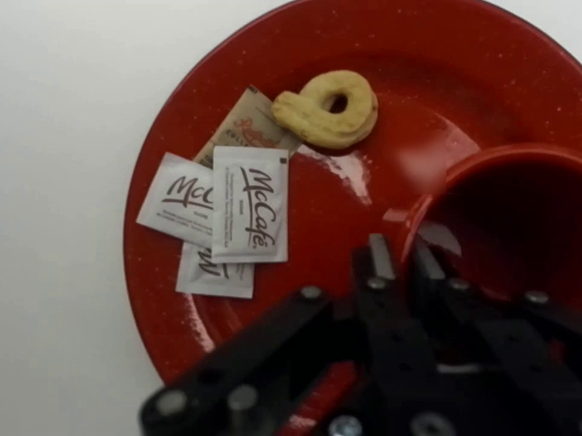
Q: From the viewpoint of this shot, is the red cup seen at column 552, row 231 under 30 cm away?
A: Yes
